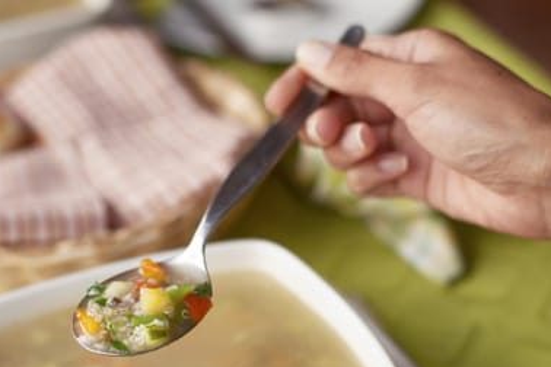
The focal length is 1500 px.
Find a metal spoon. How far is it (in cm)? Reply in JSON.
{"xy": [225, 203], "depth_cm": 74.5}
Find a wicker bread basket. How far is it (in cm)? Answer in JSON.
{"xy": [64, 252], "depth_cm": 83.1}
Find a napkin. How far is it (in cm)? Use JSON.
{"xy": [79, 143], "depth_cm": 95.3}
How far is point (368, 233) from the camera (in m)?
0.915
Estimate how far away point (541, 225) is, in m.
0.767
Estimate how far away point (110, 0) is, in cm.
110.8
